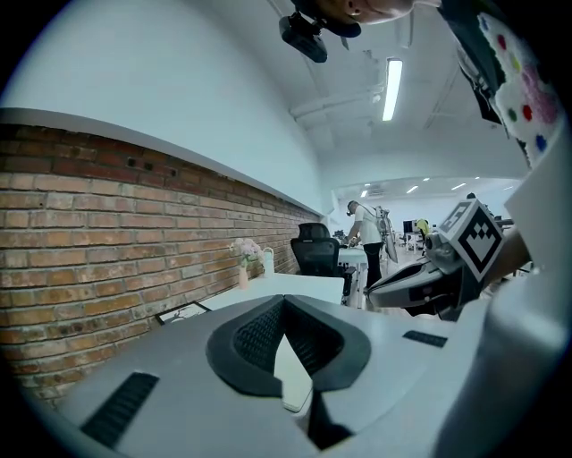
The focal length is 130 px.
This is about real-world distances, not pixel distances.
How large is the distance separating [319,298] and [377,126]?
163.24 inches

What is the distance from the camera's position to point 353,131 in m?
2.53

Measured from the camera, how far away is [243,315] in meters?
0.08

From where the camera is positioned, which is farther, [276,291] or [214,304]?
[276,291]

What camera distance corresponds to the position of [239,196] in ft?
2.91

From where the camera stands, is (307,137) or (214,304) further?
(307,137)

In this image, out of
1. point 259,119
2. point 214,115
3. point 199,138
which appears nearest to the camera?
point 199,138

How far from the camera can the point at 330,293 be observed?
615 mm

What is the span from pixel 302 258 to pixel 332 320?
4.377ft

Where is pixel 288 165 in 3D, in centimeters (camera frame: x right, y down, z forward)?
(5.1, -66.9, 135.8)

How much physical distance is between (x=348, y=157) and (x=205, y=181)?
3497 mm

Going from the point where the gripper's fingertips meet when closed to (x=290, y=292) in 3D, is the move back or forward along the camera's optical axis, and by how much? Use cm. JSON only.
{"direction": "forward", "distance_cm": 57.1}

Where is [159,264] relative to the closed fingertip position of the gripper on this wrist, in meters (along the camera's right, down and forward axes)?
(-0.507, 0.091, 0.310)

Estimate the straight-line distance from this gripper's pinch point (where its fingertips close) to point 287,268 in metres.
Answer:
1.39

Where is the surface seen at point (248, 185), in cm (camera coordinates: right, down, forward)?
(-26.3, -32.8, 98.3)

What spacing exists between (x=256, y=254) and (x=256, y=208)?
1.470ft

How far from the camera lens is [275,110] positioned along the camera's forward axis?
47.52 inches

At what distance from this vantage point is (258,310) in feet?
0.28

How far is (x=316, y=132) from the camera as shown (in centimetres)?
256.0

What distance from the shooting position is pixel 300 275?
36.72 inches

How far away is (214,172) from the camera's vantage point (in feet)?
2.30

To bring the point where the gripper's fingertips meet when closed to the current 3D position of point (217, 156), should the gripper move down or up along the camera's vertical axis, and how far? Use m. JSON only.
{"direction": "up", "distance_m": 0.396}

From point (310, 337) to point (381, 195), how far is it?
573.2cm

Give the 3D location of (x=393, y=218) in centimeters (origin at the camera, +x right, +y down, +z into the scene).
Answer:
(409.4, -36.6, 417.9)

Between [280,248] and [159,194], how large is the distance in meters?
1.09

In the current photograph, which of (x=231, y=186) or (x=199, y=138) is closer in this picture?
(x=199, y=138)

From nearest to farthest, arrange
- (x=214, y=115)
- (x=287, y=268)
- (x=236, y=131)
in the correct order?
(x=214, y=115)
(x=236, y=131)
(x=287, y=268)
